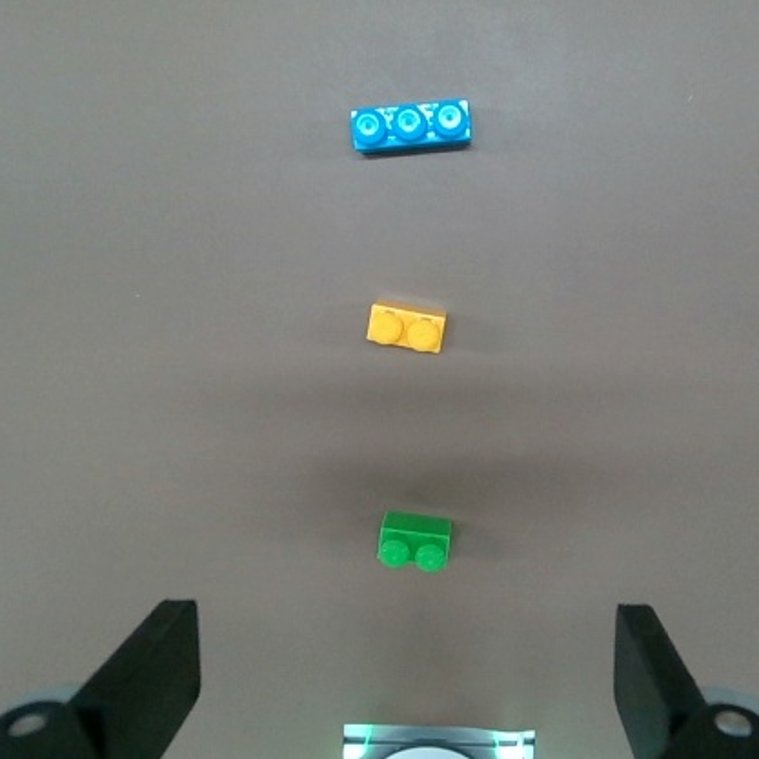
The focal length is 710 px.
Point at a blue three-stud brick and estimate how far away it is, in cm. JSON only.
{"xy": [410, 124], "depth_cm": 55.2}
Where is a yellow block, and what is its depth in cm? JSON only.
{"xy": [410, 328], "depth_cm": 59.3}
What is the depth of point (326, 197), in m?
0.606
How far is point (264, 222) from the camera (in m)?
0.611
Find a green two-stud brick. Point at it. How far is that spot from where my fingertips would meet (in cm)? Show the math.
Where the fingertips would meet: pixel (410, 618), depth ≈ 16.4 cm
Green two-stud brick: pixel (417, 541), depth ≈ 62.7 cm
Forward = object depth − fingertip depth = 62.7 − 16.4 = 46.3 cm
Right of the fingertips ≈ -2.3 cm
Down from the fingertips ≈ 10.6 cm
Distance = √(forward² + right² + down²) = √(46.3² + (-2.3)² + 10.6²) = 47.6 cm
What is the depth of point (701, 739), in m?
0.103
